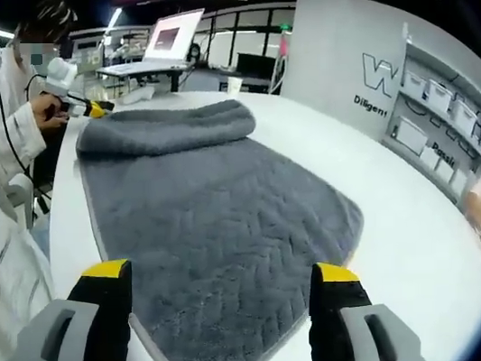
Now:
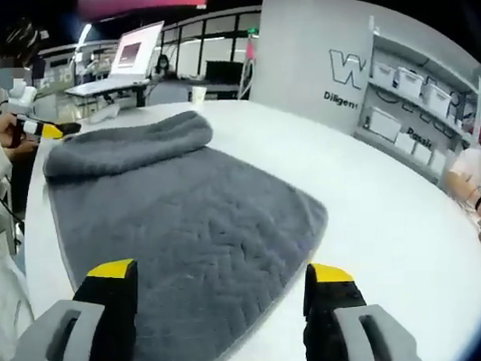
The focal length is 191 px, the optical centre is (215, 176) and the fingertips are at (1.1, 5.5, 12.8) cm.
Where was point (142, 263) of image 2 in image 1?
[189, 250]
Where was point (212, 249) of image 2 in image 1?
[262, 241]
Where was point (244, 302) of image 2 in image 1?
[292, 298]
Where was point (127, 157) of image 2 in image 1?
[168, 139]
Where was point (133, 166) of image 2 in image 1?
[174, 149]
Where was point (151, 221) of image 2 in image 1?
[196, 207]
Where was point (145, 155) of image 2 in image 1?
[187, 139]
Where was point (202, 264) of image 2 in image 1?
[253, 256]
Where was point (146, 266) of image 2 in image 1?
[192, 254]
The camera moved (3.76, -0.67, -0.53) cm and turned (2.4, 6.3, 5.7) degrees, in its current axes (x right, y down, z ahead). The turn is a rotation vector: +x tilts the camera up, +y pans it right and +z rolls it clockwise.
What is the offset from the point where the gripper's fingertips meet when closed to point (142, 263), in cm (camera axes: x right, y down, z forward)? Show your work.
Same point in image 1: (189, 250)
Lens distortion: too large to triangulate
Estimated depth ≈ 16.4 cm
Right of the camera ≈ -7.2 cm
Down from the camera ≈ 8.5 cm
Offset = (right, down, depth) - fingertips = (-7.2, 8.5, 16.4) - (1.1, 5.5, 12.8) = (-8.3, 3.0, 3.6) cm
Between the fingers? no
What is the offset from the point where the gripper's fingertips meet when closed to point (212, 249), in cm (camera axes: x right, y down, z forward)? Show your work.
Same point in image 1: (262, 241)
Lens distortion: too large to triangulate
Estimated depth ≈ 19.1 cm
Right of the camera ≈ -0.3 cm
Down from the camera ≈ 7.7 cm
Offset = (right, down, depth) - fingertips = (-0.3, 7.7, 19.1) - (1.1, 5.5, 12.8) = (-1.4, 2.2, 6.3) cm
Between the fingers? no
